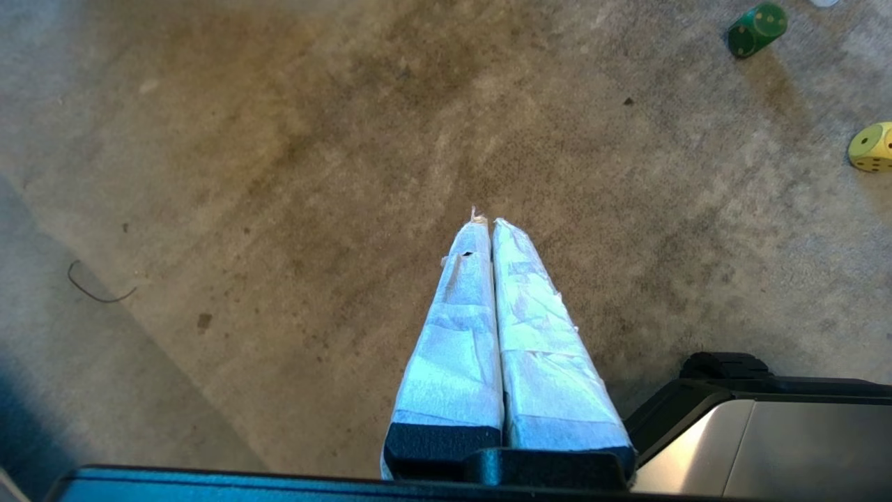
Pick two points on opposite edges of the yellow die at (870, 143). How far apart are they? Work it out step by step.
Physical span: about 5.9 cm
Opposite edges: (870, 126), (870, 171)
Span in pixels = 171 - 126 = 45 px
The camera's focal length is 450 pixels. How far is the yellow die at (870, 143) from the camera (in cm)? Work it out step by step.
Distance from the camera = focal length * physical span / span in pixels = 450 * 5.9 / 45 = 59.0 cm
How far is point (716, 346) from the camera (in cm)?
61.2
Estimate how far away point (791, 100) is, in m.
0.624
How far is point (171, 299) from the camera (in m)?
0.624
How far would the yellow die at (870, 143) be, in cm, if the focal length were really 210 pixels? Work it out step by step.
Distance from the camera = focal length * physical span / span in pixels = 210 * 5.9 / 45 = 27.5 cm
